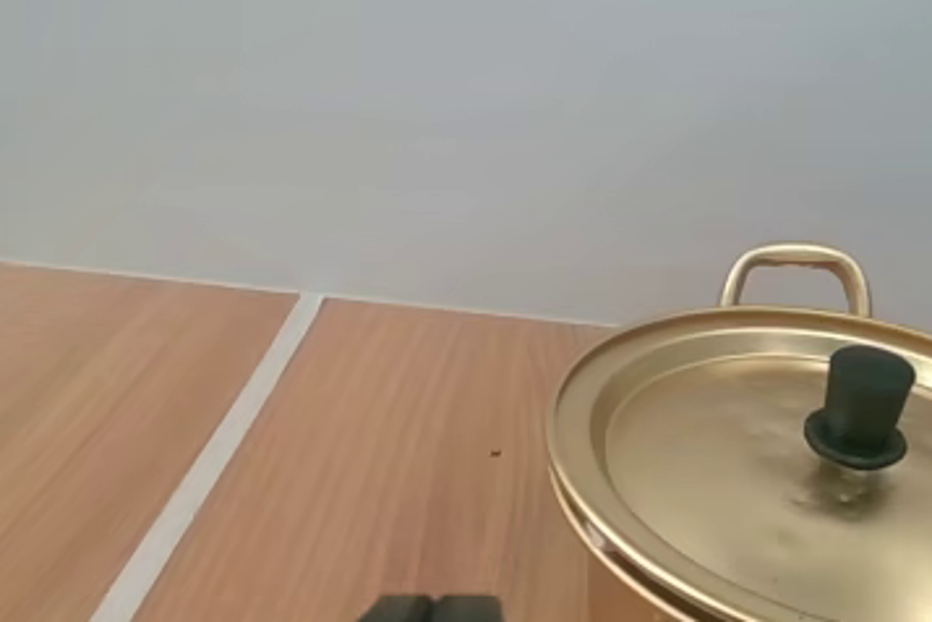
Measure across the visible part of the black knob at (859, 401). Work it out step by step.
True size ≈ 3.4 cm
Edges: (850, 469), (868, 345)
Size in pixels = √((868 − 850)² + (469 − 345)²) = 125 px
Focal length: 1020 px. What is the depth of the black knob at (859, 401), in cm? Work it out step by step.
Depth = focal length × true size / size in pixels = 1020 × 3.4 / 125 = 27.7 cm
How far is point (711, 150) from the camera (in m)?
0.450
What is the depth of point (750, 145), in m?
0.447
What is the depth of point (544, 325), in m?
0.496
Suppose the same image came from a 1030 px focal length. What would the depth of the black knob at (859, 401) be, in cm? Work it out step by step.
Depth = focal length × true size / size in pixels = 1030 × 3.4 / 125 = 28.0 cm
